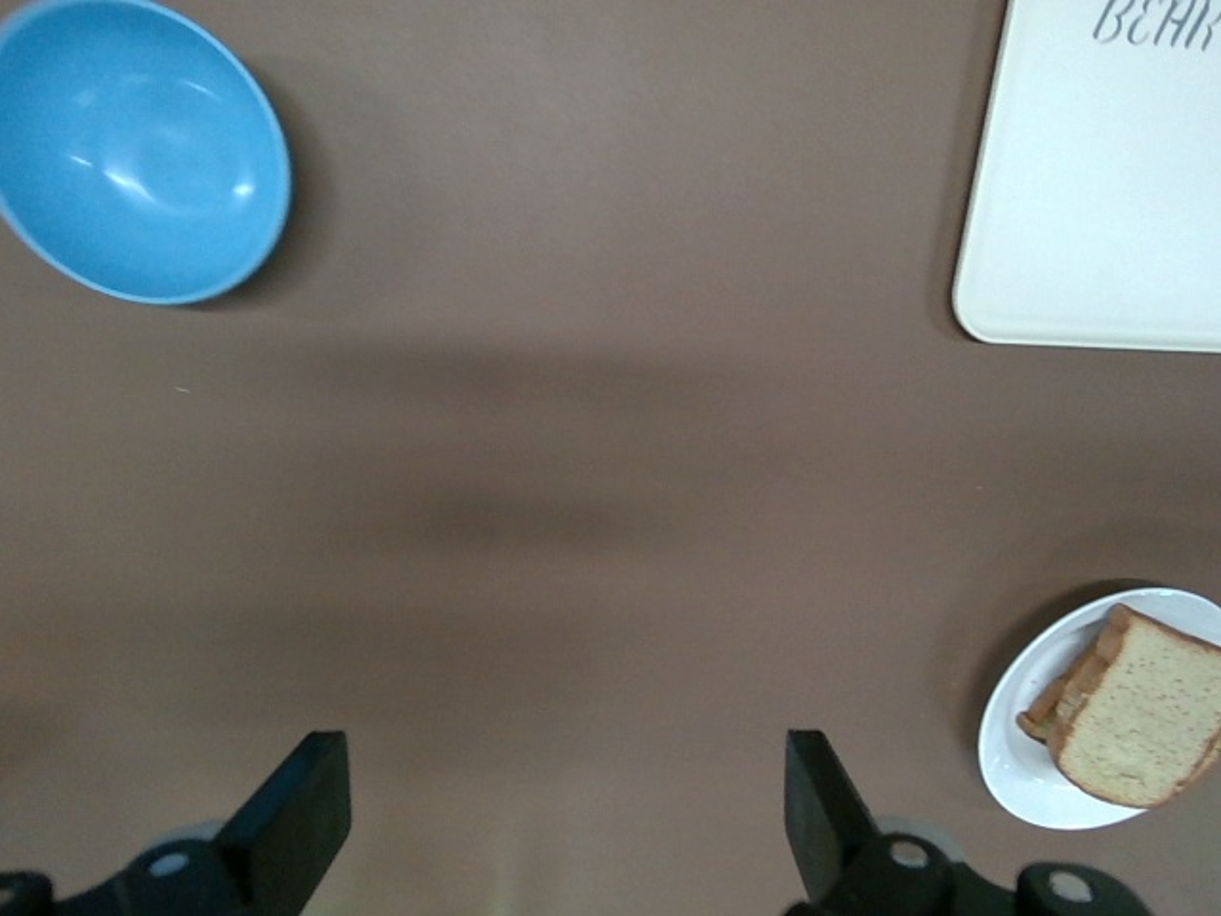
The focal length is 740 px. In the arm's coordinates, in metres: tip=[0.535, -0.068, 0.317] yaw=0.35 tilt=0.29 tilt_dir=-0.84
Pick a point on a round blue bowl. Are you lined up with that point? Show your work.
Round blue bowl: at (145, 180)
Where the gripper would land: (543, 390)
Gap right in the image: about -0.201 m
Gap up in the image: about 0.126 m
Image right, in the arm's axes = (cos(yaw), sin(yaw)) = (cos(0.35), sin(0.35)) = (0.939, 0.343)
Image up, in the arm's axes = (-sin(yaw), cos(yaw)) = (-0.343, 0.939)
Move = gap right * image right + gap up * image up = -0.201 * (0.939, 0.343) + 0.126 * (-0.343, 0.939) = (-0.232, 0.049) m
Target = tip + move = (0.535, -0.068) + (-0.232, 0.049) = (0.303, -0.019) m
Length of the move = sqrt((-0.232)^2 + 0.049^2) = 0.237 m
Lined up (within 0.02 m)? 0.237 >= 0.02, so no
